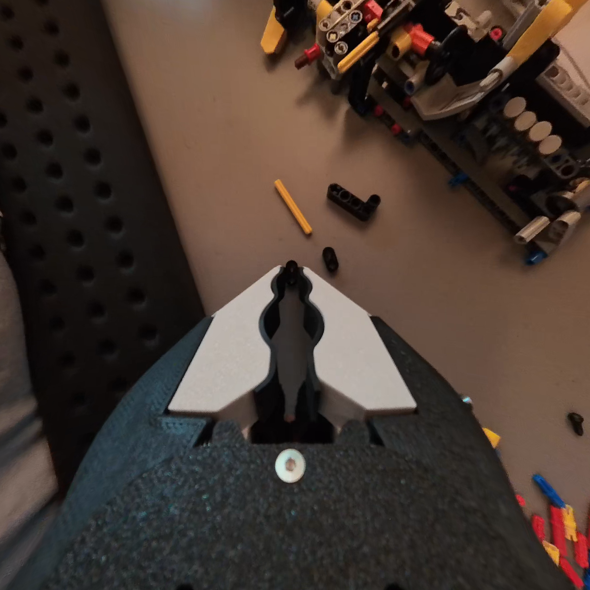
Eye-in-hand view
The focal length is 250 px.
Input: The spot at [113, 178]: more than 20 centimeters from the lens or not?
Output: No
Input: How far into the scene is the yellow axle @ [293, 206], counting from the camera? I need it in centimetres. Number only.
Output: 15.4
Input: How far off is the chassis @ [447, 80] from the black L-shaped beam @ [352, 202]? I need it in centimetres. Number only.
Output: 8.2
